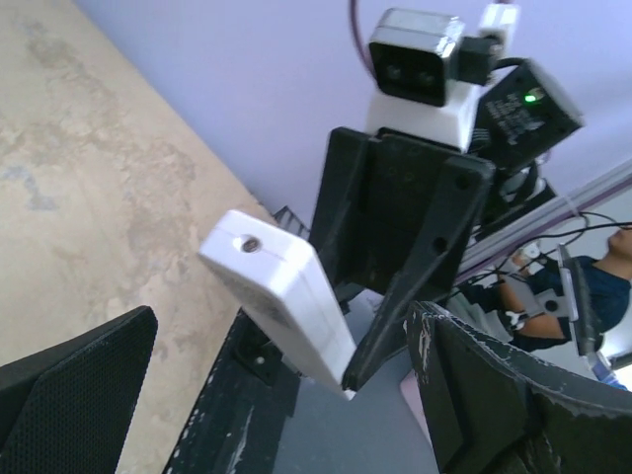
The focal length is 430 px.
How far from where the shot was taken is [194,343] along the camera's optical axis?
1.559 ft

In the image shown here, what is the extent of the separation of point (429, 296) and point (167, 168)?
492 millimetres

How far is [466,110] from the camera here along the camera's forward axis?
0.745 feet

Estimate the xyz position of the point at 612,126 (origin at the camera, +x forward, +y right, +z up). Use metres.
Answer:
(0.684, 0.476, 0.177)

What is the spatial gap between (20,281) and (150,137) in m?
0.327

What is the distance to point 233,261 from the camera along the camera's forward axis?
12.7 cm

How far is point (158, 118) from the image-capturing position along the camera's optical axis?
66.8 centimetres

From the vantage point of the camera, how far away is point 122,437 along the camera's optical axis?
0.393ft

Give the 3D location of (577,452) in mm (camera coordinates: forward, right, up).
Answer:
(63, 39, -32)

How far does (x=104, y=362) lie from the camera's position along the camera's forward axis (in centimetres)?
10.8

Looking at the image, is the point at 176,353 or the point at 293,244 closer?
the point at 293,244

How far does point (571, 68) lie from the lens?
651 mm

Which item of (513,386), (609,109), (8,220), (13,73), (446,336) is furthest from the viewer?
(609,109)

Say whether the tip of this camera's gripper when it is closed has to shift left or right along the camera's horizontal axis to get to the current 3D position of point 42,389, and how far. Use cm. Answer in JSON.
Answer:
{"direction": "left", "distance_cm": 4.4}

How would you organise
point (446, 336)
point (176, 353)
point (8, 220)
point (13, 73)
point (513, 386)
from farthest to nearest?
point (13, 73), point (176, 353), point (8, 220), point (446, 336), point (513, 386)

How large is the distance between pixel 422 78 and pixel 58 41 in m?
0.579

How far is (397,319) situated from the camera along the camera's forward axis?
212 millimetres

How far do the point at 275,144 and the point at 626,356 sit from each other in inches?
123.77

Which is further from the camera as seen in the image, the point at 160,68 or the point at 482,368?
the point at 160,68

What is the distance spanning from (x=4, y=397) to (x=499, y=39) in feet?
0.758

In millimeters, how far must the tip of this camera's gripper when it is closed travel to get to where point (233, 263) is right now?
31

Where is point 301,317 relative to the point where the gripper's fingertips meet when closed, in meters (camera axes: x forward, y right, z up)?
(-0.011, 0.006, 0.000)

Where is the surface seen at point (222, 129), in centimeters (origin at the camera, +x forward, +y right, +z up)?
(77.4, -17.1, 19.6)

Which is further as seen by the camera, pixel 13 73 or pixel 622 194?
pixel 622 194

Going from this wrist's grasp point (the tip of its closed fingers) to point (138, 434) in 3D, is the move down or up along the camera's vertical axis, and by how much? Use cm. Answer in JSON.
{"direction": "down", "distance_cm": 14.8}

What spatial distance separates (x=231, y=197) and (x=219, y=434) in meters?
0.391

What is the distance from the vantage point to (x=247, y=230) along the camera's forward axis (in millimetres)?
131
